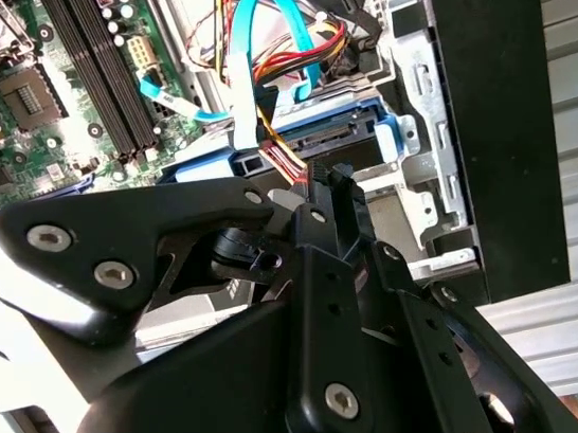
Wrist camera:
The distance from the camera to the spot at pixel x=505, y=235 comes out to 0.171 metres.
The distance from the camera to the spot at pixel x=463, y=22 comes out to 0.143 metres.
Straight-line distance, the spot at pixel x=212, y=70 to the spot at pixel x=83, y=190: 0.146 metres.
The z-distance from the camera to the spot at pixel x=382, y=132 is 0.171 metres.
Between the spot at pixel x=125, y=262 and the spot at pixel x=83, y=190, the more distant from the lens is the spot at pixel x=83, y=190.
